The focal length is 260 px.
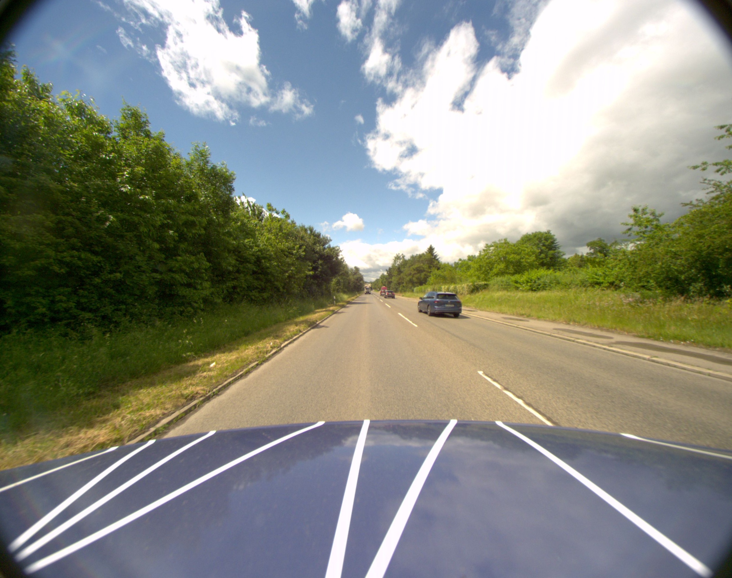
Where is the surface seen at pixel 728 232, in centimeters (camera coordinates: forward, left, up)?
(919, -1290, 211)

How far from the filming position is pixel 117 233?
6.54 metres

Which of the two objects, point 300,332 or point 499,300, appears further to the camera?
point 499,300

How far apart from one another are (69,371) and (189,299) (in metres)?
4.20

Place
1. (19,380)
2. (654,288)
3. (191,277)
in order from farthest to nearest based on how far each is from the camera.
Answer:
(654,288) > (191,277) > (19,380)

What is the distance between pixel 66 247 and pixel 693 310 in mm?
19154

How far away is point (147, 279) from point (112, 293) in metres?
0.84

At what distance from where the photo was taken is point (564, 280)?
2012cm

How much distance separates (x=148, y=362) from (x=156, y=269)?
472cm

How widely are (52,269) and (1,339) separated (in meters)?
1.90

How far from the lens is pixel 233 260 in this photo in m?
11.8

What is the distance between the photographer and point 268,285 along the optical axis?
15.8 meters

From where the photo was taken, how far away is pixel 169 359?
5.68m

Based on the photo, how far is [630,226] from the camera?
41.8 ft

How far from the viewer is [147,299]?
25.9 ft

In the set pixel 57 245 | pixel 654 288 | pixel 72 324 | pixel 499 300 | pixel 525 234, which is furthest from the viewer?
pixel 525 234

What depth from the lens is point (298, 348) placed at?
7629mm

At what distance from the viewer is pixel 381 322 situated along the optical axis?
12.9 m

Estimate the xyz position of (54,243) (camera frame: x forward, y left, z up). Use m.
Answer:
(5.67, 6.91, 1.07)

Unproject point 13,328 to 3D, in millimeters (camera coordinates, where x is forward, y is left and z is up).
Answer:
(5484, 7552, -788)

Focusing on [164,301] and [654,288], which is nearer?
[164,301]

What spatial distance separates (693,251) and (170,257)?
18.7 m

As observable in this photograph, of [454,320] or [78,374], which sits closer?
[78,374]
